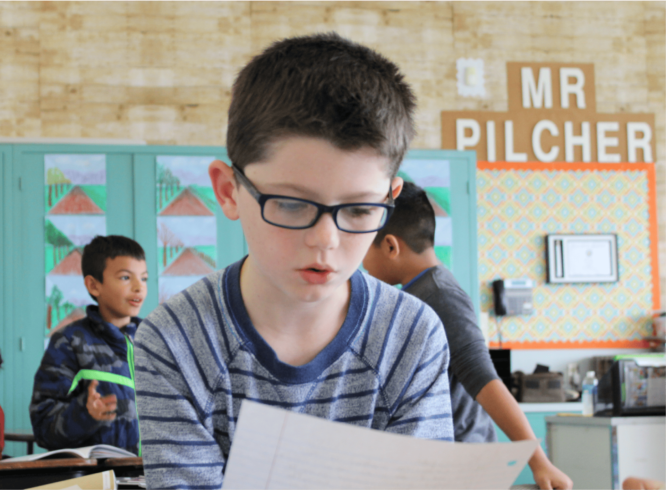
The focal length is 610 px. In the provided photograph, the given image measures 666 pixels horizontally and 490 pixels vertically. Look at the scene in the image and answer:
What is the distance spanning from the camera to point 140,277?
2.43 meters

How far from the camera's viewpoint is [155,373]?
74 centimetres

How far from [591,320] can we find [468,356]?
3729mm

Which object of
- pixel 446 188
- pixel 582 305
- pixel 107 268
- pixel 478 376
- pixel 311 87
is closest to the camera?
pixel 311 87

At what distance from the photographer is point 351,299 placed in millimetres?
853

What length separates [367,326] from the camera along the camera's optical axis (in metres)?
0.84

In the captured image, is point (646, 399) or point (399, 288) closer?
point (399, 288)

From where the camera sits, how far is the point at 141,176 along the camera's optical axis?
3768 mm

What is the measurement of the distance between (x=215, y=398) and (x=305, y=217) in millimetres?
264

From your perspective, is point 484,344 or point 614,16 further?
point 614,16

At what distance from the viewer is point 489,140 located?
475 cm

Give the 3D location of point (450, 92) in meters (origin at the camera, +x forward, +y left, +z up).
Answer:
(4.79, -0.93, 1.20)

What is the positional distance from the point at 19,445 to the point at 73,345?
1.97m

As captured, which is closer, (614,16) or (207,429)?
(207,429)

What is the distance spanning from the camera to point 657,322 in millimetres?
4680

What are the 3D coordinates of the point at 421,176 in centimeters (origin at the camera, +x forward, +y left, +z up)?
(400, -58, 45)

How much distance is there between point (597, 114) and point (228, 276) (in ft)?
15.8

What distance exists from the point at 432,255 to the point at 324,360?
1.10 meters

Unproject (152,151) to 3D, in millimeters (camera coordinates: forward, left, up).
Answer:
(3789, 1125, 584)

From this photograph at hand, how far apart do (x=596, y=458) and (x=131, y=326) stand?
2108 mm

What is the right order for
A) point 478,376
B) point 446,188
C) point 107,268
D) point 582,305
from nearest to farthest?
point 478,376
point 107,268
point 446,188
point 582,305

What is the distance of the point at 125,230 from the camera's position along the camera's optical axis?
146 inches

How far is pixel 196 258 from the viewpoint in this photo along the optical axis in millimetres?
3754
